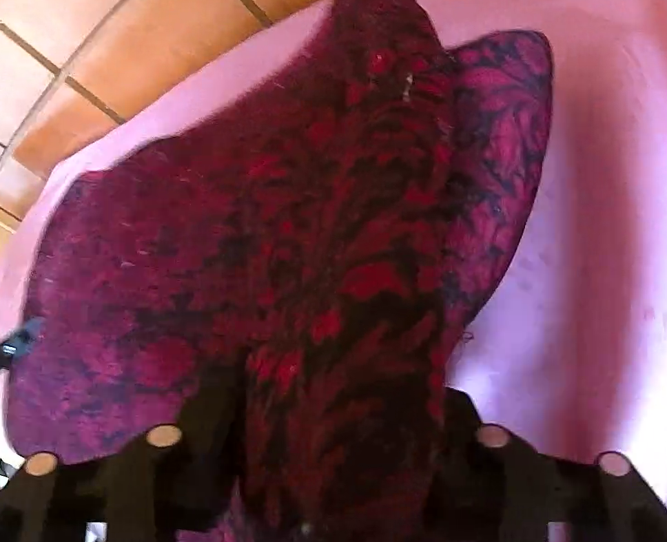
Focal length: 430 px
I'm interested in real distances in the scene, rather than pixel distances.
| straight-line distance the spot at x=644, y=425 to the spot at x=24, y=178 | 50 inches |
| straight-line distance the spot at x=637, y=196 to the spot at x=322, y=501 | 6 inches |
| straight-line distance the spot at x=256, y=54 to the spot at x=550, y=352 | 18 inches |
